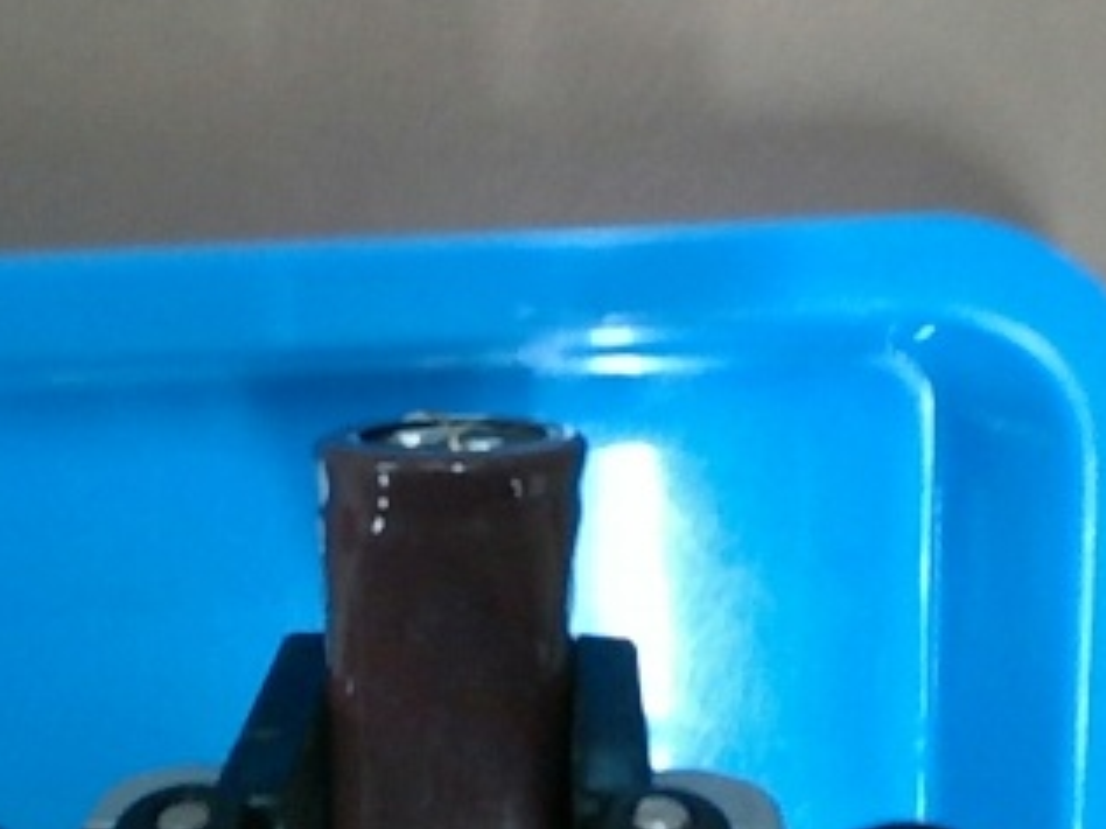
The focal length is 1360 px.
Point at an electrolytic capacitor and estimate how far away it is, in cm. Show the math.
Pixel: (449, 589)
Edge pixels: (332, 727), (569, 735)
Apparent span = sqrt((569 - 332)^2 + (735 - 727)^2) = 237 px
Real span: about 2.4 cm
Distance = focal length * real span / apparent span = 1360 * 2.4 / 237 = 13.8 cm
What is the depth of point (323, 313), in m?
0.175
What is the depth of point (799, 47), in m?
0.206
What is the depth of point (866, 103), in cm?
20.8
